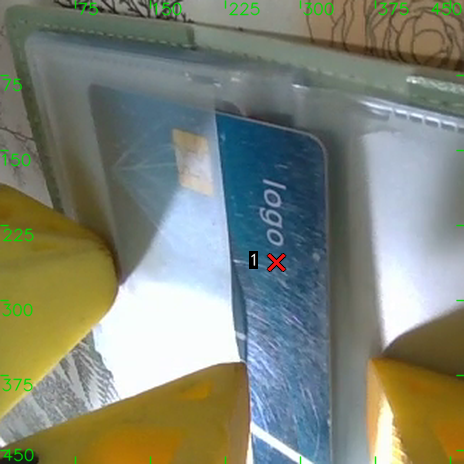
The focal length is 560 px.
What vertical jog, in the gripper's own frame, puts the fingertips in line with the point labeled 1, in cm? 1.8 cm up
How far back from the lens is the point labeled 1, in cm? 9.4 cm
